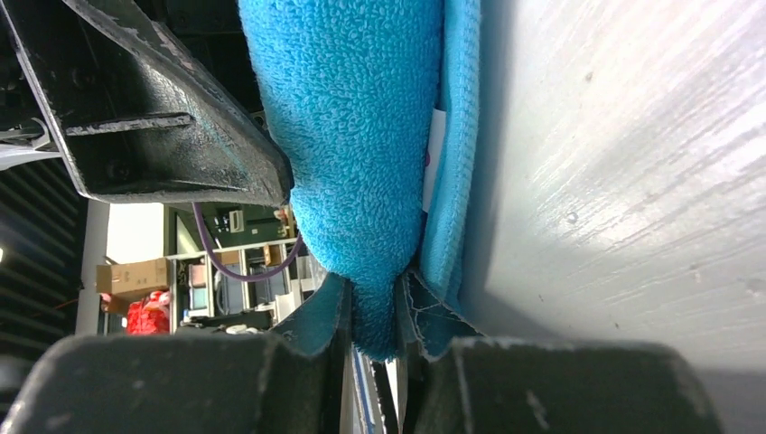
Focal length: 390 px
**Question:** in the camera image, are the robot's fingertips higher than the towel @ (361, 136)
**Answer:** No

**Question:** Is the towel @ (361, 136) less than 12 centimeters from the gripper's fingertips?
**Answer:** Yes

